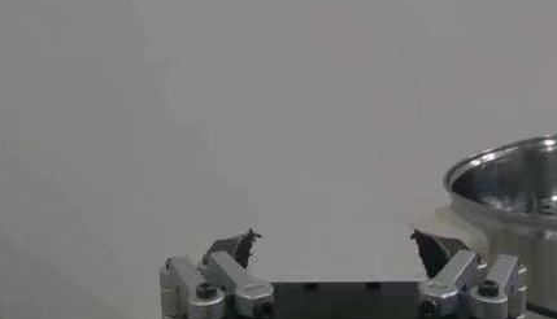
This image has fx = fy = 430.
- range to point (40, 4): 60.6 cm
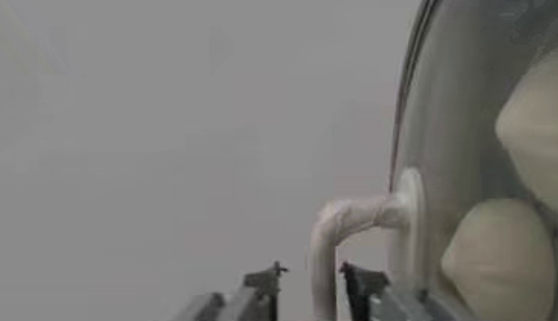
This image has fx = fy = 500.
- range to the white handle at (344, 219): 21.7 cm
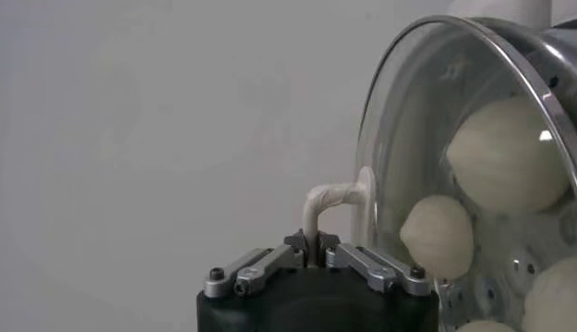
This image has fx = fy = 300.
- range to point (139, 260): 49.0 cm
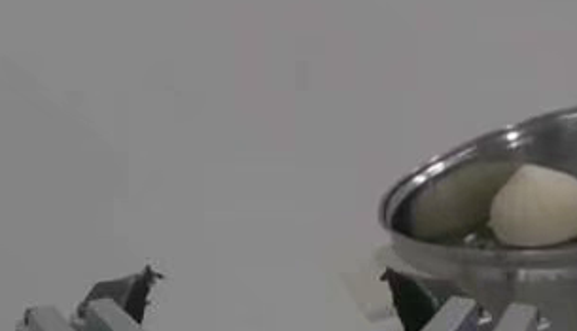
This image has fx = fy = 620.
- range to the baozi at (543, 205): 47.7 cm
